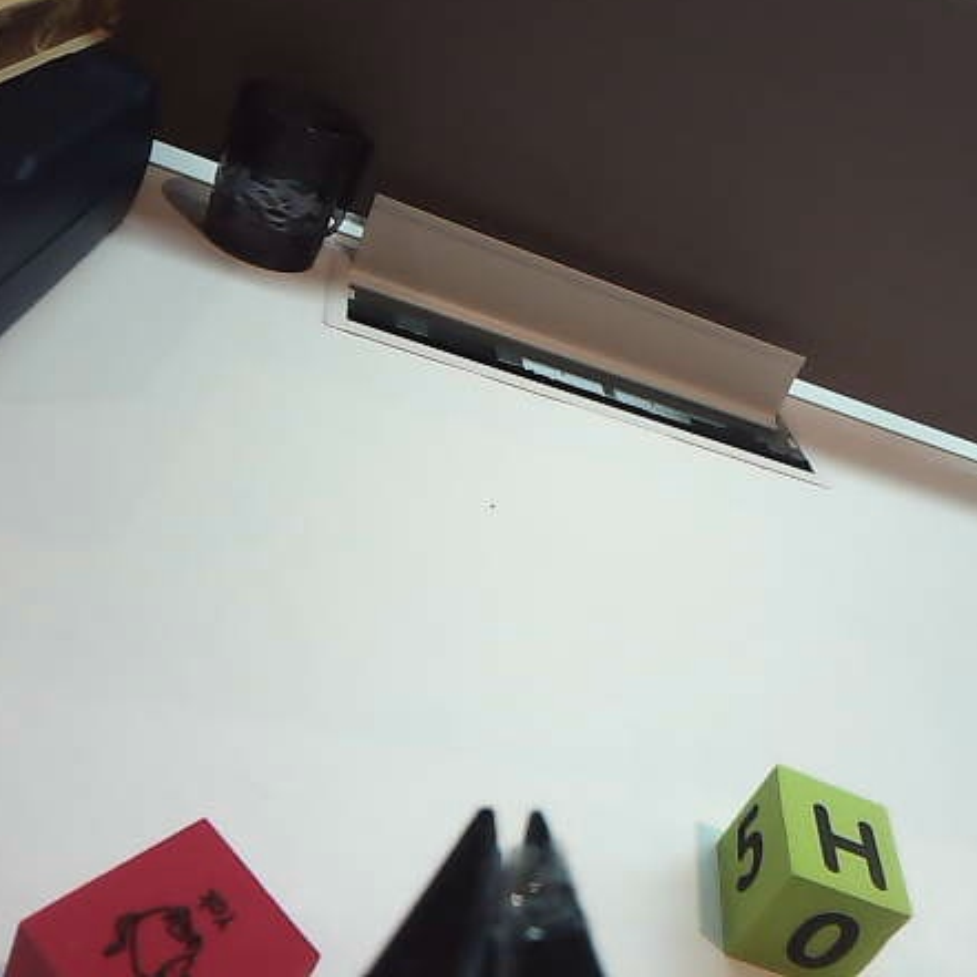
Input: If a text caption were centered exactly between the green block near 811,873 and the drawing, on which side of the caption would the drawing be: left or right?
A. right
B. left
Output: B
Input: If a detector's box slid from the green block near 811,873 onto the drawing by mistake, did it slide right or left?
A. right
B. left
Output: B
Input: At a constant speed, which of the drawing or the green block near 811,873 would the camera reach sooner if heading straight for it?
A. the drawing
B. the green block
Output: A
